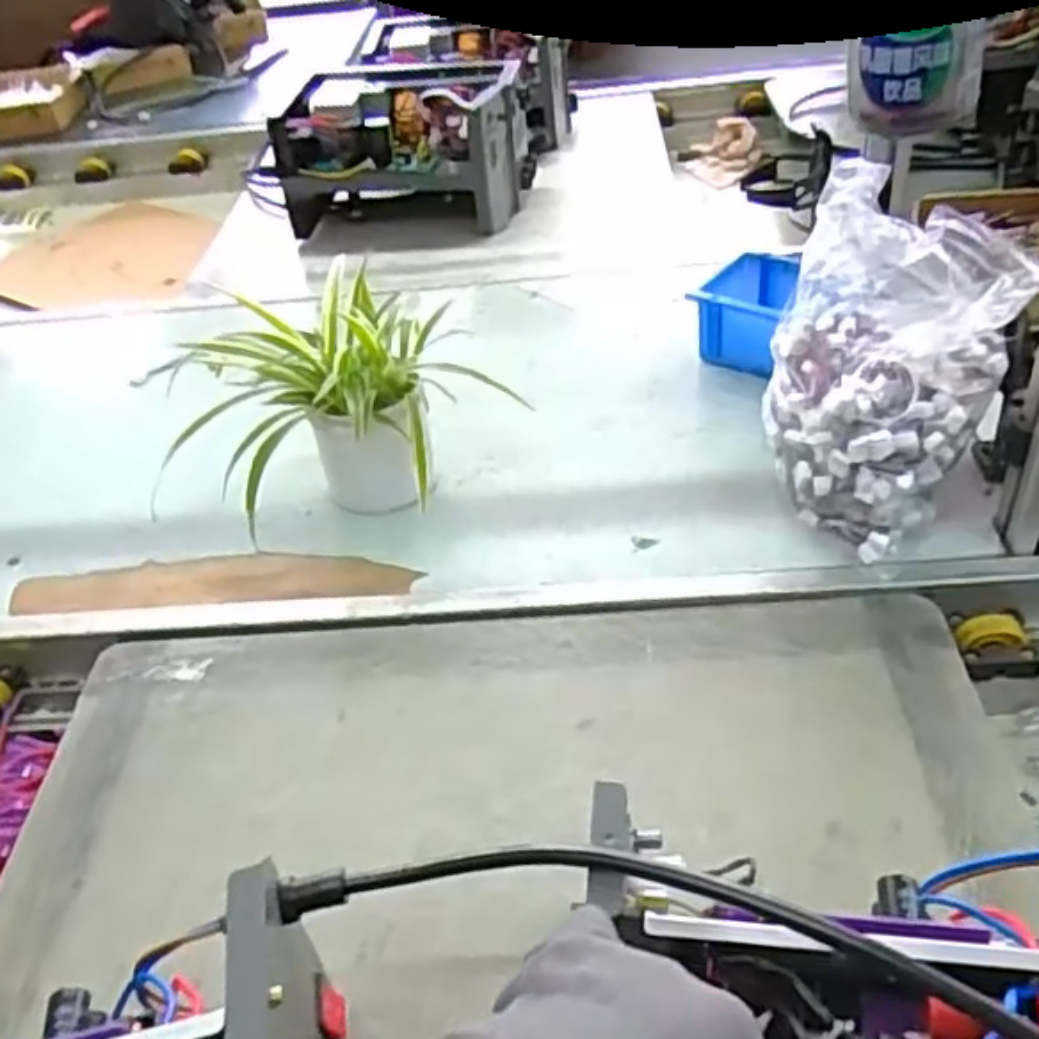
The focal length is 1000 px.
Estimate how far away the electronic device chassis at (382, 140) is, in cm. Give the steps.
Opposite edges: (268, 145), (530, 136)
Actual size ≈ 32.3 cm
Size in pixels = √((530 - 268)² + (145 - 136)²) = 262 px
Distance from the camera = focal length × actual size / size in pixels = 1000 × 32.3 / 262 = 123.3 cm
